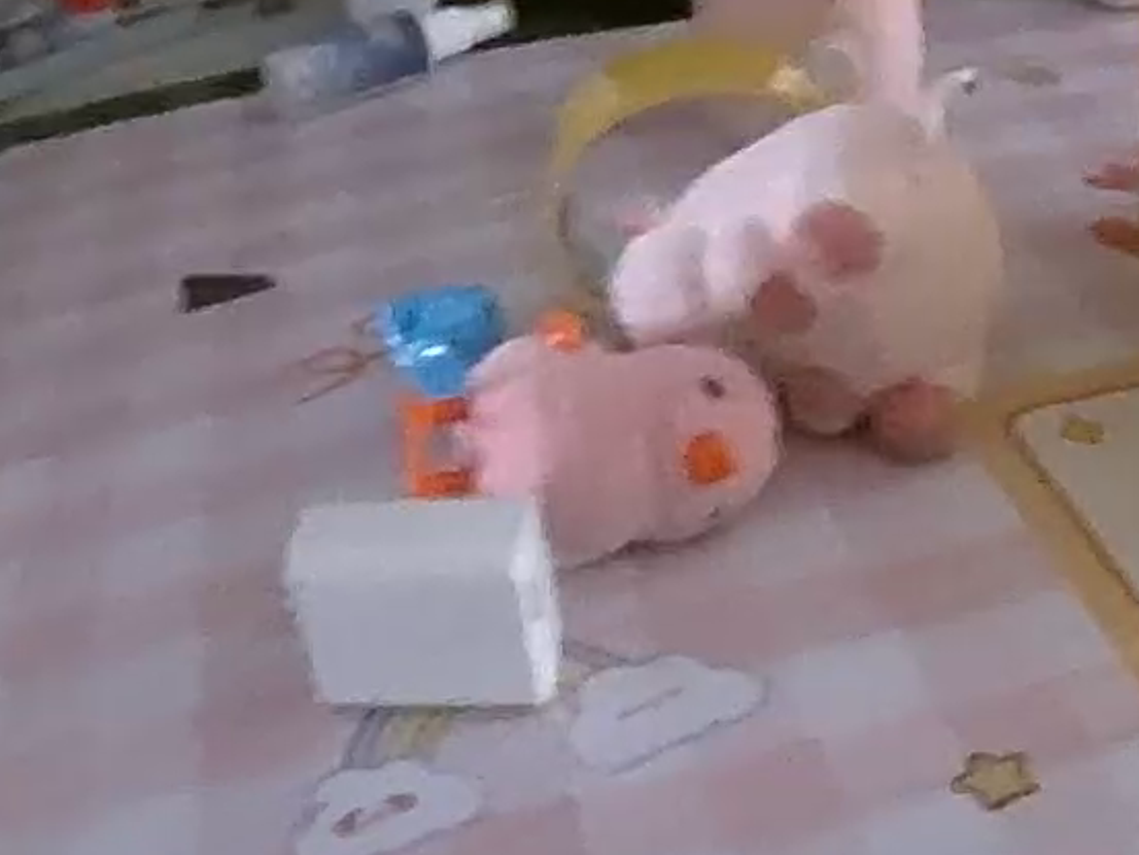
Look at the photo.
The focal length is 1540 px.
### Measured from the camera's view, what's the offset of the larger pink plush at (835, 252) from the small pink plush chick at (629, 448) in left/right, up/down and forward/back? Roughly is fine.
2 inches right, 2 inches up, 0 inches forward

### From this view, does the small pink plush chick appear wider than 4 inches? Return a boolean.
false

